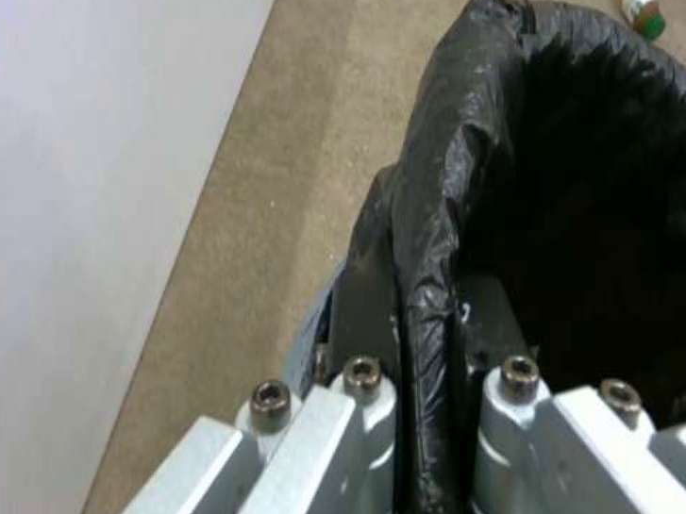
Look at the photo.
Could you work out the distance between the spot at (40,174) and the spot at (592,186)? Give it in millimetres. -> roughly 344 mm
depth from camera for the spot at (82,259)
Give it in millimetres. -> roughly 389 mm
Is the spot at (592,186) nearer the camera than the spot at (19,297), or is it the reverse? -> the spot at (592,186)
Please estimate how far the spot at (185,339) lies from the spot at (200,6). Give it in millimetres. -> roughly 287 mm
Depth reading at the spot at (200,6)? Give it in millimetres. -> roughly 538 mm
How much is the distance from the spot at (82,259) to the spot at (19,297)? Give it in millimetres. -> roughly 66 mm
